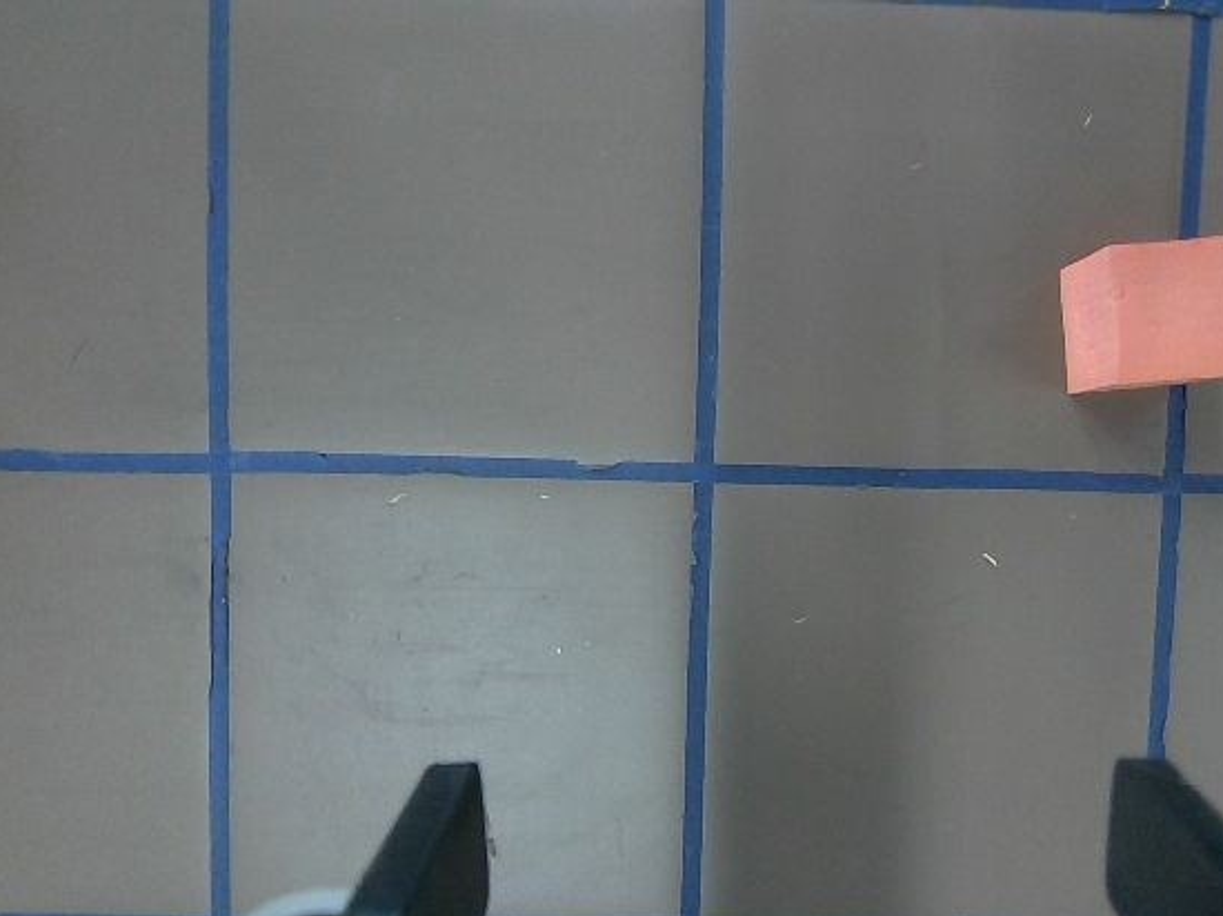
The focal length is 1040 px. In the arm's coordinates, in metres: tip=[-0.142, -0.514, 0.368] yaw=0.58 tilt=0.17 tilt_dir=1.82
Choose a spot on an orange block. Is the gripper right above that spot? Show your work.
Orange block: at (1150, 310)
Spot straight below the gripper: (721, 577)
Error right in the image ≈ 0.191 m
Error up in the image ≈ 0.121 m
Image right, in the arm's axes = (cos(yaw), sin(yaw)) = (cos(0.58), sin(0.58)) = (0.836, 0.548)
Image up, in the arm's axes = (-sin(yaw), cos(yaw)) = (-0.548, 0.836)
Move = error right * image right + error up * image up = 0.191 * (0.836, 0.548) + 0.121 * (-0.548, 0.836) = (0.093, 0.206) m
Target = tip + move = (-0.142, -0.514) + (0.093, 0.206) = (-0.049, -0.308) m
Length of the move = sqrt(0.093^2 + 0.206^2) = 0.226 m
Lined up (within 0.02 m)? 0.226 >= 0.02, so no
